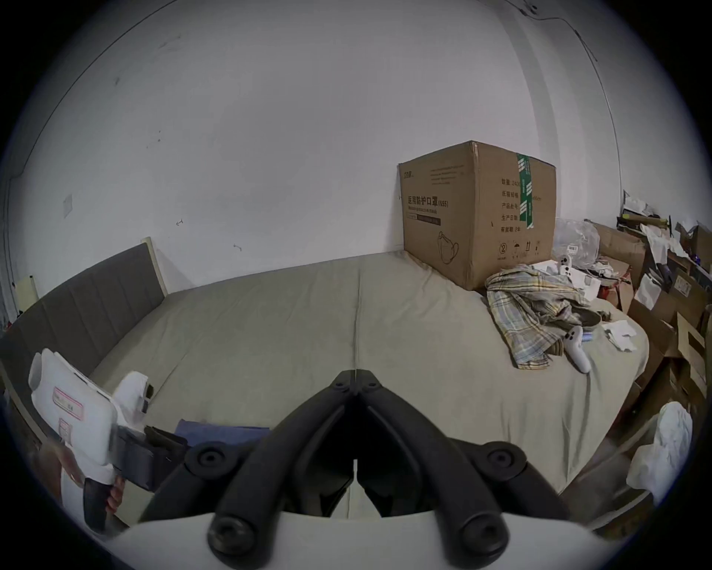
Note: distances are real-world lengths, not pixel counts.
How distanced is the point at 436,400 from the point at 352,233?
0.955 metres

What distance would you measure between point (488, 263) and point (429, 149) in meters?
0.808

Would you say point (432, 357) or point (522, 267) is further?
point (522, 267)

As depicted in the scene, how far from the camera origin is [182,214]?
0.856 m

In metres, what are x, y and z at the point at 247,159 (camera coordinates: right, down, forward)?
(-0.546, -0.637, 0.849)

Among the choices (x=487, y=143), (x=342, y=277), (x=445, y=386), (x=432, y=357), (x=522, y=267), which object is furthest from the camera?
(x=487, y=143)

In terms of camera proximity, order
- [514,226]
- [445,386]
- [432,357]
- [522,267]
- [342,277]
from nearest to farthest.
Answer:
1. [445,386]
2. [432,357]
3. [522,267]
4. [514,226]
5. [342,277]

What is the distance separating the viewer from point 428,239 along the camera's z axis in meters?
0.892

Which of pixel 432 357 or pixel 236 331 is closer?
pixel 432 357

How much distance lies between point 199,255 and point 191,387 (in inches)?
35.12

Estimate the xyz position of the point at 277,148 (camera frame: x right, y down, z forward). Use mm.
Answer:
(-394, -685, 866)

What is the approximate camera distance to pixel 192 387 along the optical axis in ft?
1.127

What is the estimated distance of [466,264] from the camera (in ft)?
2.143

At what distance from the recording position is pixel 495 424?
0.768 ft

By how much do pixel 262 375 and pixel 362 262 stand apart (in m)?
0.735

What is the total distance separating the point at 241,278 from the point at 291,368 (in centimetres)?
79.3

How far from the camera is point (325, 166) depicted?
95.4 centimetres

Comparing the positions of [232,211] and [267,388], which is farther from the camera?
[232,211]

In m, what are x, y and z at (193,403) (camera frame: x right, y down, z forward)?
(-0.337, 0.245, 0.306)

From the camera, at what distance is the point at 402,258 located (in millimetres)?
1025

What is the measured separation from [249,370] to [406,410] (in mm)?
449

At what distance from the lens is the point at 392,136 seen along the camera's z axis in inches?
37.35

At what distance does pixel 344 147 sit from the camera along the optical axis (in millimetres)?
933
